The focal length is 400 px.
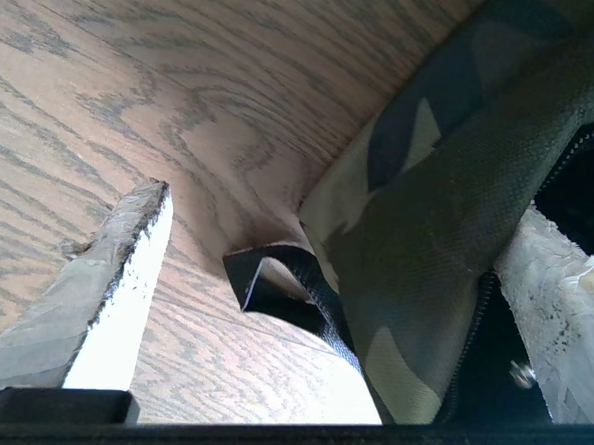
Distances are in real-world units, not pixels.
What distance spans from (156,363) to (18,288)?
0.352 ft

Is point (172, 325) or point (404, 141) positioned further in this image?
point (172, 325)

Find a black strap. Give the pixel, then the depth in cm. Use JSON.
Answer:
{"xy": [276, 285], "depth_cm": 25.3}

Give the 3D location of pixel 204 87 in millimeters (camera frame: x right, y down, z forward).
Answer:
(-41, -60, 175)

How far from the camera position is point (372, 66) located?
18.0 cm

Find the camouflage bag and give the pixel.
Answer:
(450, 203)

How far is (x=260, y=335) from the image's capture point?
28.6 centimetres

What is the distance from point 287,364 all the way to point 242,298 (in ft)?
0.328

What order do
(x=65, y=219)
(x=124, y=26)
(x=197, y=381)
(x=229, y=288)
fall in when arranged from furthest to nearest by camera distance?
(x=197, y=381)
(x=229, y=288)
(x=65, y=219)
(x=124, y=26)

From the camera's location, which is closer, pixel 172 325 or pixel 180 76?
pixel 180 76

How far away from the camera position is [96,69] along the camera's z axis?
6.47 inches

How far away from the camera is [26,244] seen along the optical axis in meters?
0.211

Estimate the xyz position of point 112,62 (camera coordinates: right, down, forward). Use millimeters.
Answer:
(-76, -66, 164)

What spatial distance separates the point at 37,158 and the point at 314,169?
5.21 inches

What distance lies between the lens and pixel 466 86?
0.169 metres

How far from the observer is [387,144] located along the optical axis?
0.186m

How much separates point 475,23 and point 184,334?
24.6 centimetres

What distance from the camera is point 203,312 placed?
263 mm

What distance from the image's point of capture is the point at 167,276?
0.786 feet
